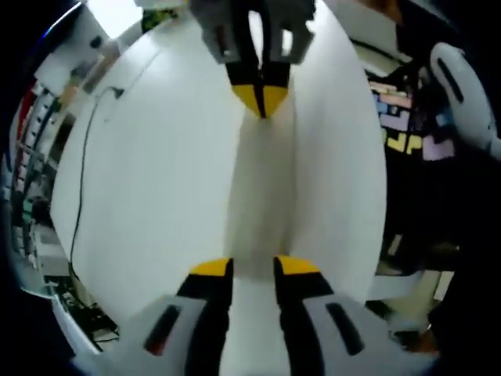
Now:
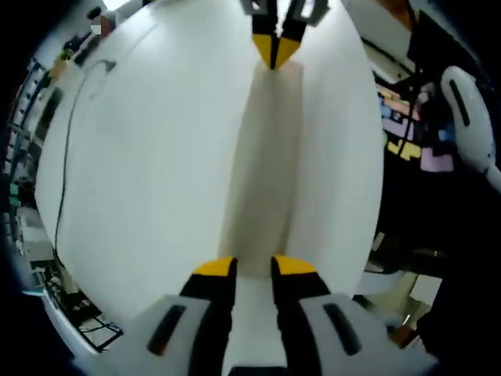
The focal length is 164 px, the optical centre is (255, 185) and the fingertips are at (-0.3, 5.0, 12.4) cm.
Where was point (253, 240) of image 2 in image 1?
[256, 241]
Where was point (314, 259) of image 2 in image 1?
[321, 261]
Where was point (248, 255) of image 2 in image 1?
[250, 257]
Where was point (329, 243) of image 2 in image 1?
[335, 245]
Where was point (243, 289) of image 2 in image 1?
[242, 289]
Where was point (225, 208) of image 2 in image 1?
[230, 215]
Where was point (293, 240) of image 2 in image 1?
[298, 242]
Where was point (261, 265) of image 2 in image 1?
[264, 267]
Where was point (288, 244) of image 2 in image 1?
[292, 246]
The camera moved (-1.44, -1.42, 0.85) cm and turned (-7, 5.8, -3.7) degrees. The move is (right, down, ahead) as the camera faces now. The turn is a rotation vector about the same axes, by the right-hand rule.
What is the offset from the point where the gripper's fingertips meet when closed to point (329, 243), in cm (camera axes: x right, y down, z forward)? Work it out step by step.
In image 1: (335, 245)
Lens distortion: large, but it has little effect on this depth
Without the rotation = (335, 245) rotated by (7, -5.8, 3.7) degrees = (310, 225)
Disparity in x = 310 - 329 = -19 px
Pixels from centre = 310 - 255 = 55 px
Depth = (focal length * move right - pixels from centre * move ahead) / disparity = (164 * (-1.44) - 55 * 0.85) / (-19) = (-236.16 - 46.75) / (-19) = -282.91 / (-19) = 14.9 cm
Right of the camera ≈ 7.5 cm
Down from the camera ≈ 5.9 cm
From the fingertips = (right, down, depth) - fingertips = (7.5, 5.9, 14.9) - (-0.3, 5.0, 12.4) = (7.8, 0.9, 2.5) cm
Between the fingers? no
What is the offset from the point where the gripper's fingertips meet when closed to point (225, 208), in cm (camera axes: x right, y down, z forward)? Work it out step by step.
In image 1: (230, 215)
Lens distortion: small
Without the rotation = (230, 215) rotated by (7, -5.8, 3.7) degrees = (212, 193)
Disparity in y = 193 - 208 = -15 px
Pixels from centre = 193 - 185 = 8 px
Depth = (focal length * move down - pixels from centre * move ahead) / disparity = (164 * (-1.42) - 8 * 0.85) / (-15) = (-232.88 - 6.8) / (-15) = -239.68 / (-15) = 16.0 cm
Right of the camera = (x - centre x) * depth / focal length = (225 - 255) * 16.0 / 164 = -2.9 cm
Down from the camera = (y - centre y) * depth / focal length = (208 - 185) * 16.0 / 164 = 2.2 cm
From the fingertips = (right, down, depth) - fingertips = (-2.9, 2.2, 16.0) - (-0.3, 5.0, 12.4) = (-2.6, -2.8, 3.6) cm
Between the fingers? no
